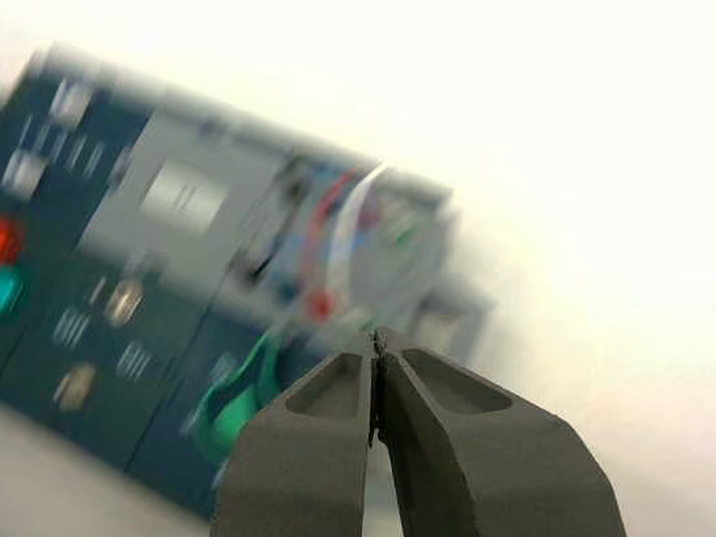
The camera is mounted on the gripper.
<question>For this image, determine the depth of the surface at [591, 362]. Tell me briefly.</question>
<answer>About 35.7 cm.</answer>
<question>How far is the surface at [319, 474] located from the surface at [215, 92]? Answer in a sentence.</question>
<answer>I'd say 44.4 cm.</answer>
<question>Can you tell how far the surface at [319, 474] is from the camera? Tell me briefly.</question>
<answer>7.3 cm or so.</answer>
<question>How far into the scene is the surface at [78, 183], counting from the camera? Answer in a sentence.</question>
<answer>The camera is 35.2 cm from the surface at [78, 183].</answer>
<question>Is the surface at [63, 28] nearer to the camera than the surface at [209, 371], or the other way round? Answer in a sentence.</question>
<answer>It looks like the surface at [209, 371] is nearer.</answer>
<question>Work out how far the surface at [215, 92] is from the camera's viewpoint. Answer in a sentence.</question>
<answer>Its depth is about 46.3 cm.</answer>
